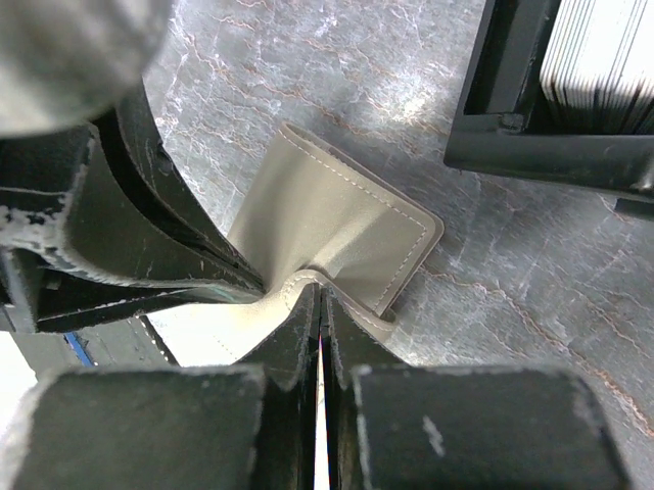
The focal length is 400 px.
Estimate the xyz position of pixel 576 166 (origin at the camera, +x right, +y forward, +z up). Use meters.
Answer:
(0.048, 0.075, 0.015)

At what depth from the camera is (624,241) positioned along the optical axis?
0.130 m

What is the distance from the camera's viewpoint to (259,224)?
0.175 metres

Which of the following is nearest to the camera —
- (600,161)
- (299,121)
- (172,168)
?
(600,161)

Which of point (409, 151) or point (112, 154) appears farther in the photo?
point (409, 151)

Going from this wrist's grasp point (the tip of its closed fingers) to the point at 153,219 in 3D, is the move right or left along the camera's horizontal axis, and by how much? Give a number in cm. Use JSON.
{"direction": "left", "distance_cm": 4.6}

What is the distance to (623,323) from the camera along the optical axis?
13.3 cm

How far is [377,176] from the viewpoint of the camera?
0.162m

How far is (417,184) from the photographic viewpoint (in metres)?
0.156

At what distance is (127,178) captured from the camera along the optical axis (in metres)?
0.094

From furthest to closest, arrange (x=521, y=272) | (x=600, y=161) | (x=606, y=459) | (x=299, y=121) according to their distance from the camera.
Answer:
1. (x=299, y=121)
2. (x=521, y=272)
3. (x=600, y=161)
4. (x=606, y=459)

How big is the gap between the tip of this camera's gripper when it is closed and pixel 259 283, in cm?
3.4

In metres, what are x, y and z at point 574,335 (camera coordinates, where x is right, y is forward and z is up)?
(0.088, 0.139, -0.031)

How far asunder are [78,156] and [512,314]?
0.143 metres

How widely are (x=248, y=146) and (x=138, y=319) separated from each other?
4.89 inches

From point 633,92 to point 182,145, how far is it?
184mm

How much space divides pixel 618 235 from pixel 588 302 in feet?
0.081

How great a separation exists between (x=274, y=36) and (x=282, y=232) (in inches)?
3.42

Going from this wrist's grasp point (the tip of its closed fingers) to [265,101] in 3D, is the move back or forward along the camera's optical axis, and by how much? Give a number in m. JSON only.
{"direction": "forward", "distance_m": 0.031}

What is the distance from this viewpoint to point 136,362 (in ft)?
0.781

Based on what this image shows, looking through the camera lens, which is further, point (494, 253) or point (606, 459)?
point (494, 253)

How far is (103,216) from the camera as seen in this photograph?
0.247 ft

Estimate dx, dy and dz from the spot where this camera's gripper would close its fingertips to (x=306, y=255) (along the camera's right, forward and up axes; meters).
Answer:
(-0.006, 0.014, 0.014)

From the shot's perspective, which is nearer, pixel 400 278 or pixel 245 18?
pixel 400 278

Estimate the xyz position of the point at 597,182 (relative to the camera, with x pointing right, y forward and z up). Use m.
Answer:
(0.049, 0.071, 0.012)

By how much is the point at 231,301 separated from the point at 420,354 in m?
0.081

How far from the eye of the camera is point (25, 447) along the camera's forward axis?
3.1 cm
